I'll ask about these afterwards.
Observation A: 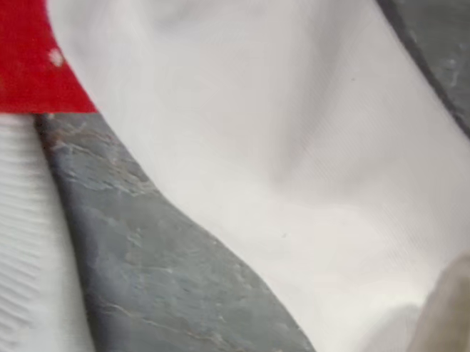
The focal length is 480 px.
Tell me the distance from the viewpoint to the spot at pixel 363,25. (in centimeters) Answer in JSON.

{"result_cm": 11.9}

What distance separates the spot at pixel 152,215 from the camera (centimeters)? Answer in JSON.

{"result_cm": 16.9}

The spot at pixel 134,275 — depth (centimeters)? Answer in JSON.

{"result_cm": 17.8}

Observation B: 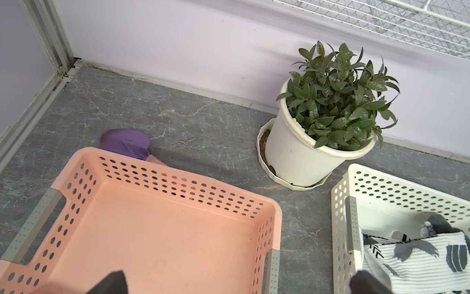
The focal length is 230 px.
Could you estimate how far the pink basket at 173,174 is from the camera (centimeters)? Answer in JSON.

{"result_cm": 33.4}

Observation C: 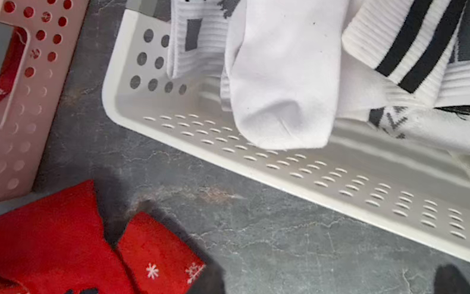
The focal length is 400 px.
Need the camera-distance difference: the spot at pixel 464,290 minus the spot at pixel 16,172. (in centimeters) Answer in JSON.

{"result_cm": -31.1}

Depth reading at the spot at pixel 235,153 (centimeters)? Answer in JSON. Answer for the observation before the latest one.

{"result_cm": 47.0}

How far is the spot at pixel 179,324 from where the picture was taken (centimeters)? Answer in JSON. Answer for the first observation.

{"result_cm": 17.7}

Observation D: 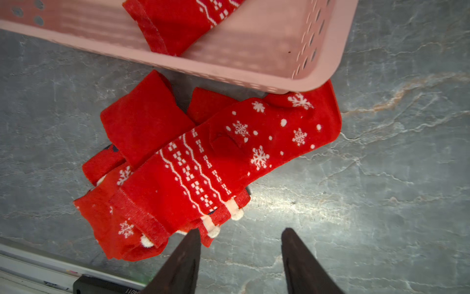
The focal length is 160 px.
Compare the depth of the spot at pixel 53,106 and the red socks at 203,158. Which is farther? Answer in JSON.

{"result": "spot at pixel 53,106"}

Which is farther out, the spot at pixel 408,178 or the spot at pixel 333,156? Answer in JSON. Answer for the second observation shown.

{"result": "spot at pixel 408,178"}

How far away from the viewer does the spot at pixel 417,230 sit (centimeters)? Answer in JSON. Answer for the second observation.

{"result_cm": 45.8}

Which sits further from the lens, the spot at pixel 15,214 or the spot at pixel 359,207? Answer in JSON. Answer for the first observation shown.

{"result": "spot at pixel 15,214"}

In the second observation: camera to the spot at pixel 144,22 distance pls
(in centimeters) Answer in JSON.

{"result_cm": 46.2}

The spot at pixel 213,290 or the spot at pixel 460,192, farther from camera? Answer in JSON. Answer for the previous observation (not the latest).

{"result": "spot at pixel 460,192"}

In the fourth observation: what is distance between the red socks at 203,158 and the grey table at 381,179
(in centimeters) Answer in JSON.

{"result_cm": 18.4}

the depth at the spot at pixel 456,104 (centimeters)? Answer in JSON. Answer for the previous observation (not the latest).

{"result_cm": 21.0}

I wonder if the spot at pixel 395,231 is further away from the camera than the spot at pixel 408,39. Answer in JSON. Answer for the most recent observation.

{"result": true}

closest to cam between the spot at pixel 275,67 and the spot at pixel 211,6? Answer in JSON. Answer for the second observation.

{"result": "spot at pixel 211,6"}

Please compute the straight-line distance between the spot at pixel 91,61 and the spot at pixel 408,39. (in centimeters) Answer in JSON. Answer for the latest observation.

{"result_cm": 33.6}

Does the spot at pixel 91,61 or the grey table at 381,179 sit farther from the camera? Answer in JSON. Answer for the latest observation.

{"result": "spot at pixel 91,61"}

